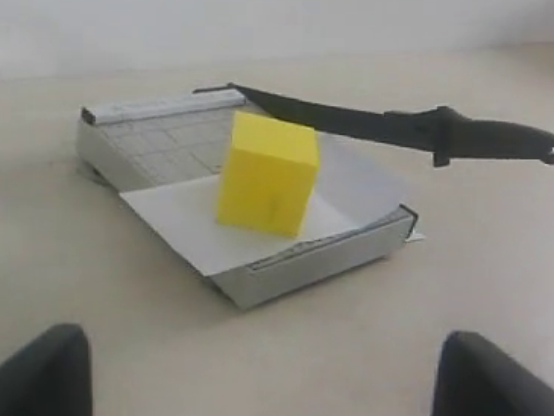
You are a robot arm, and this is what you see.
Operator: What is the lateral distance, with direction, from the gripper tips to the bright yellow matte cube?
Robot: 0.3 in right
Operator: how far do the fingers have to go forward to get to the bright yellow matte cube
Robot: Around 14.4 in
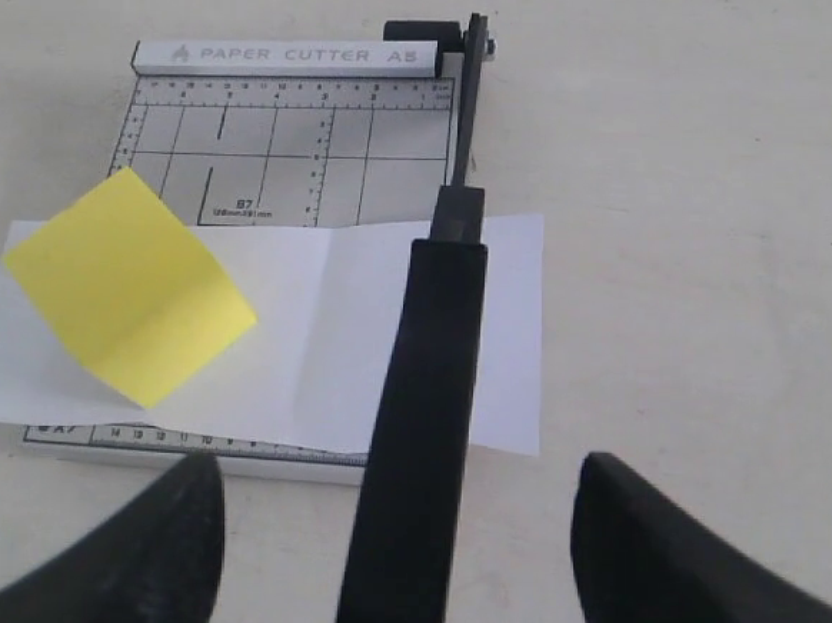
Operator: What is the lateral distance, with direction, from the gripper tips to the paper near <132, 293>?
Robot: 3.8 in left
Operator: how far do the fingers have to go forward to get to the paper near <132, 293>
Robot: Around 5.6 in
